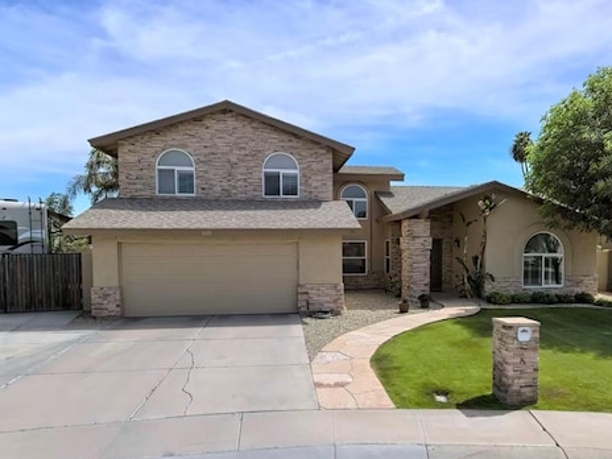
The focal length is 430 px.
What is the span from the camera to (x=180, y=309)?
43.8ft

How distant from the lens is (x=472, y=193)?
15309 mm

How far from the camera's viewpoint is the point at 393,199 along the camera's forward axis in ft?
65.4

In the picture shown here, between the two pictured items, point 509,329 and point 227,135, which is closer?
point 509,329

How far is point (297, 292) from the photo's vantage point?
1367 cm

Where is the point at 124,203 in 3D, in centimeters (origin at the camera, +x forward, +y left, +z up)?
(1401, 596, 84)

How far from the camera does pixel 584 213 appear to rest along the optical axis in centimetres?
1390

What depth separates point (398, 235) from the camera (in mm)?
18486

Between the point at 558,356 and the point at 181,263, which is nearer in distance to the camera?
the point at 558,356

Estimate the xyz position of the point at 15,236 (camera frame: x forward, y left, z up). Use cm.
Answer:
(1566, 1070, -27)

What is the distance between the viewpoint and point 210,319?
12620mm

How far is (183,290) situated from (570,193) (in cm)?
1298

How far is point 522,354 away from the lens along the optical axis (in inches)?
241

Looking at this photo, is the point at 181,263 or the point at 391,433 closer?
the point at 391,433

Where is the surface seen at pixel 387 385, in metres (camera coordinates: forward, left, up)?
(6.94, -1.33, -2.58)

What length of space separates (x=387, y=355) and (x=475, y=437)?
3.56m

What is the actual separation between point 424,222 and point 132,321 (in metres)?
10.4

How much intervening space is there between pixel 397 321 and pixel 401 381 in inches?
203

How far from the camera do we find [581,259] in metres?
16.0

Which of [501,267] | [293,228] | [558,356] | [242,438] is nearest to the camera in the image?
[242,438]

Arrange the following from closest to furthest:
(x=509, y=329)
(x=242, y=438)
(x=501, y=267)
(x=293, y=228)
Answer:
1. (x=242, y=438)
2. (x=509, y=329)
3. (x=293, y=228)
4. (x=501, y=267)

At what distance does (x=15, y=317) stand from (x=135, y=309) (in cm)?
359

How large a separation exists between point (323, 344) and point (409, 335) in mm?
2213
